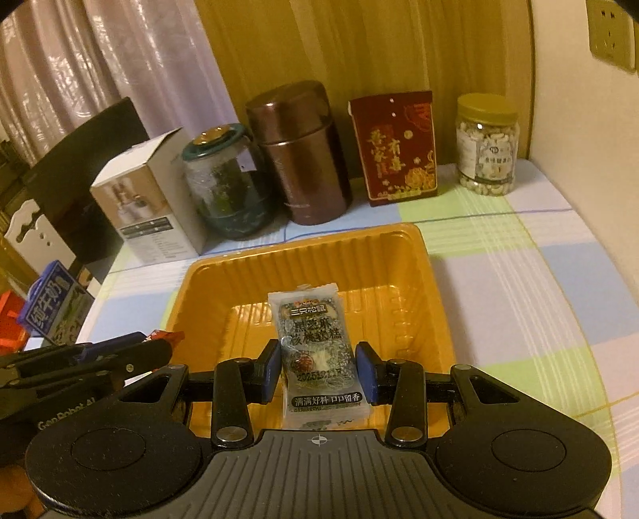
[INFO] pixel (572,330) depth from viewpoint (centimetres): 23
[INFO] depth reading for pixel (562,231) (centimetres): 31
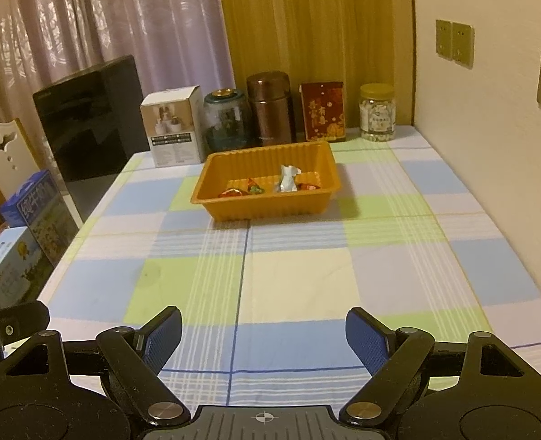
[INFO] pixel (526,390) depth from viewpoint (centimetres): 5
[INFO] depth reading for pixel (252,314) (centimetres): 45
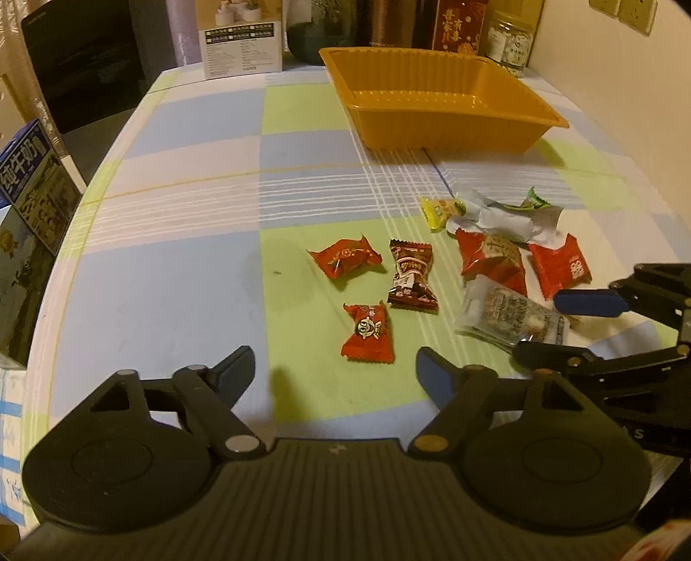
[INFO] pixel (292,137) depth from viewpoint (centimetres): 33
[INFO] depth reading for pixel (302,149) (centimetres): 31
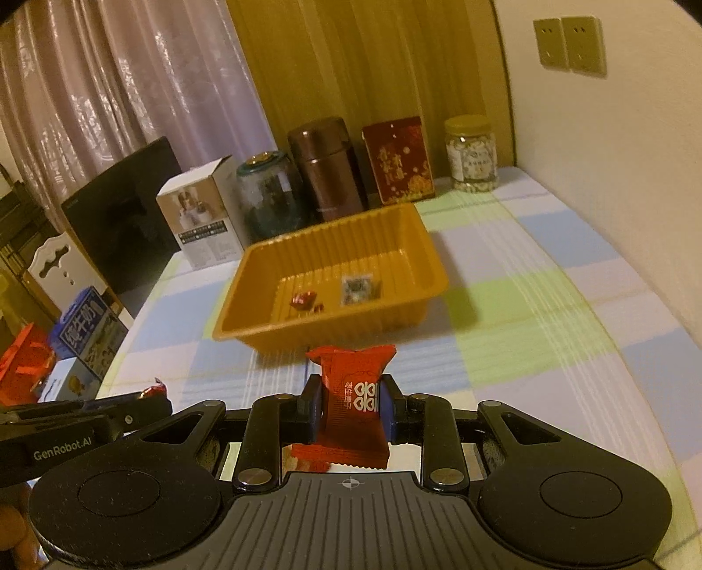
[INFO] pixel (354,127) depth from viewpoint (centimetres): 58
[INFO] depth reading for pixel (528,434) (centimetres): 7
